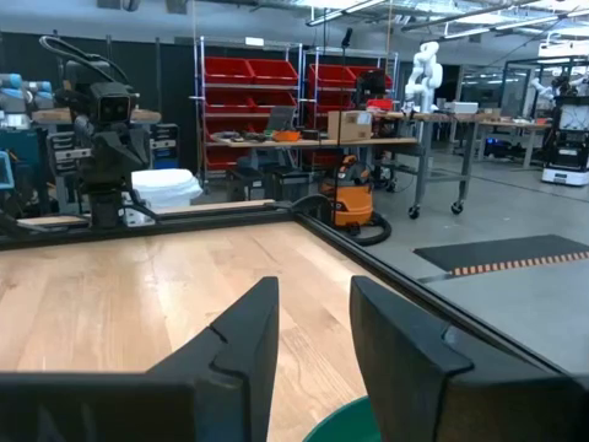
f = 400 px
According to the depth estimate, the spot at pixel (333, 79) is 4.4 m from the camera.
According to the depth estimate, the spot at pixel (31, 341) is 0.4 m from the camera.
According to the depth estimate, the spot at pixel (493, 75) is 5.3 m from the camera.
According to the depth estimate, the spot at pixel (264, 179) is 3.1 m from the camera.
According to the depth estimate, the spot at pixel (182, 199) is 2.3 m from the camera.
